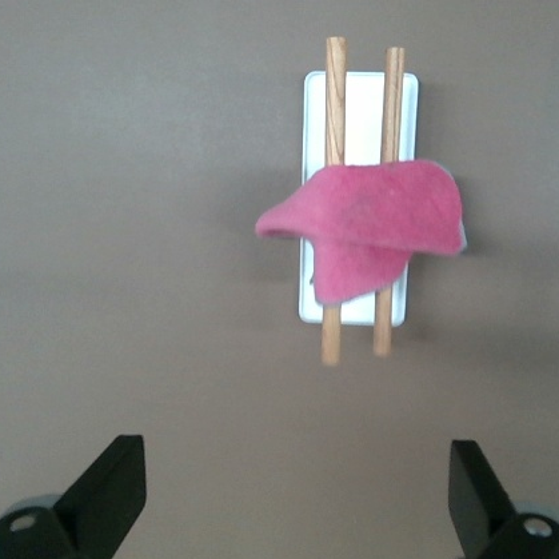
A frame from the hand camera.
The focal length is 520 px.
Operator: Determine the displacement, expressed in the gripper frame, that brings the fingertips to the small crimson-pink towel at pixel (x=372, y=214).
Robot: 4.1 cm right, then 8.6 cm up, then 22.6 cm forward
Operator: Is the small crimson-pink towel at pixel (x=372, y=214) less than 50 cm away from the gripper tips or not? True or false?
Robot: true
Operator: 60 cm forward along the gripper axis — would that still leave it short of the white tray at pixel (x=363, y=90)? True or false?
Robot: false
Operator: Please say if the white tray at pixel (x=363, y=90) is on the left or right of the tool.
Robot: right
